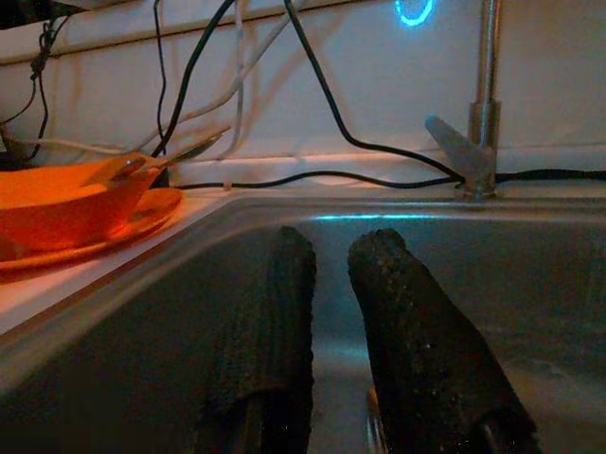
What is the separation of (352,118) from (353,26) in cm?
9.6

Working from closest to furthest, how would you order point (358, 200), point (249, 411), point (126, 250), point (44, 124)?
point (249, 411)
point (126, 250)
point (358, 200)
point (44, 124)

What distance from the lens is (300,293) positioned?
7.6 cm

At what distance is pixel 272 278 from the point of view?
0.254ft

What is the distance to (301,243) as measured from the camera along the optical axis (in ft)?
0.319

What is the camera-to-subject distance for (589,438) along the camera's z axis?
1.039ft

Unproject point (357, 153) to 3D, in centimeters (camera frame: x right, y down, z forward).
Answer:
(6.4, -8.3, 45.3)

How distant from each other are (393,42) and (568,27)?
159 mm

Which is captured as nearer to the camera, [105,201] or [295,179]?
[105,201]

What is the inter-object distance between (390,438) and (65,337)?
21.9 centimetres

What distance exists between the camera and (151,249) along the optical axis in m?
0.330

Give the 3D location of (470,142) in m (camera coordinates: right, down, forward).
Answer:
(0.145, -0.070, 0.330)

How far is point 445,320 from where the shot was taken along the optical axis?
0.066 metres

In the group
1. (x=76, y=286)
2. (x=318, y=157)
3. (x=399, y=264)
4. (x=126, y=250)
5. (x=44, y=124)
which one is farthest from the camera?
(x=44, y=124)

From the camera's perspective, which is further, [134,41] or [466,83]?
[134,41]

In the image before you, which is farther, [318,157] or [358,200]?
[318,157]

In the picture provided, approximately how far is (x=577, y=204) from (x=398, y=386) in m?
0.346

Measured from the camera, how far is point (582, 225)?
1.024 ft

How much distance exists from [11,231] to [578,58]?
1.718 ft

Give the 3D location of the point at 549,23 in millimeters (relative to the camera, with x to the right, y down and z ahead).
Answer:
(230, -188, 354)

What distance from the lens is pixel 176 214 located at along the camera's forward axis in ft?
1.379

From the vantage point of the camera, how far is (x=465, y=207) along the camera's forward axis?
0.353 metres

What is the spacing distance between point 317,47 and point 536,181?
27.5cm
